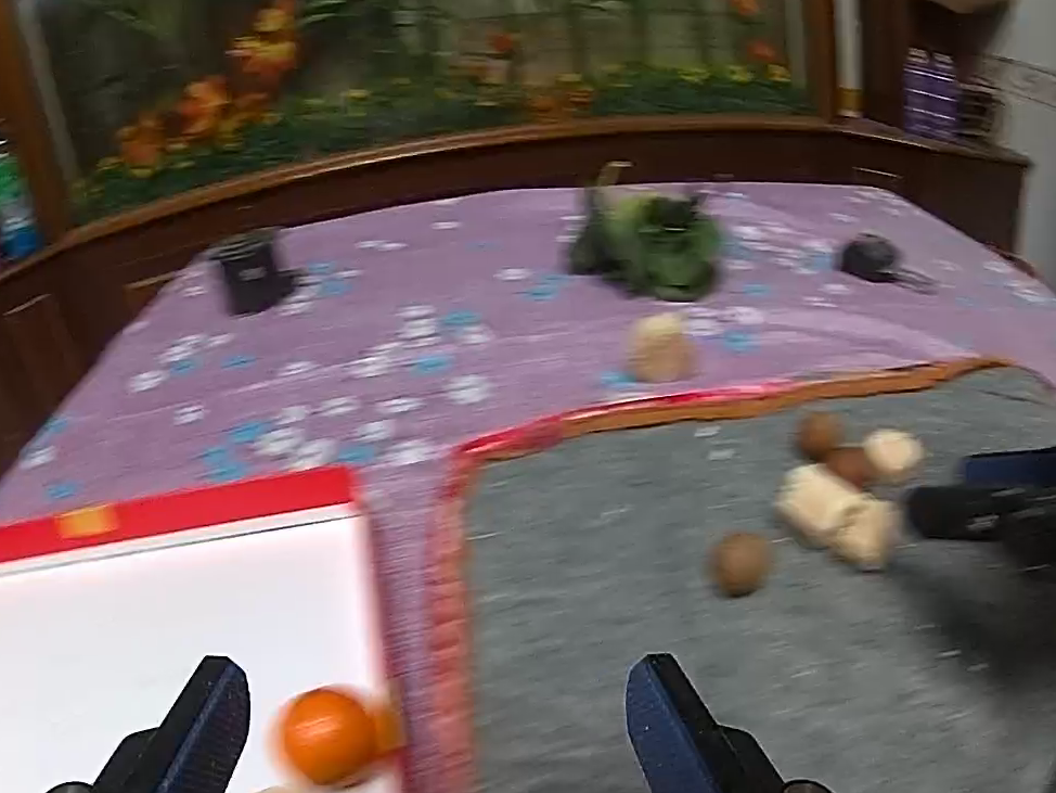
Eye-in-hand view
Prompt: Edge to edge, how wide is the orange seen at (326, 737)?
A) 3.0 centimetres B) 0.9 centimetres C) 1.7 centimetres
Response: A

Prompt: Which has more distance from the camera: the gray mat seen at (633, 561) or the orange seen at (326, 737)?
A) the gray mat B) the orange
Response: A

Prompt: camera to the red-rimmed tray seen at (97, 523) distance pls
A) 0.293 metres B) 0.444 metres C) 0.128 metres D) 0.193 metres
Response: A

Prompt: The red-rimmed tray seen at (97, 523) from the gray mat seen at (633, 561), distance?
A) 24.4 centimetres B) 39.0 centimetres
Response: A

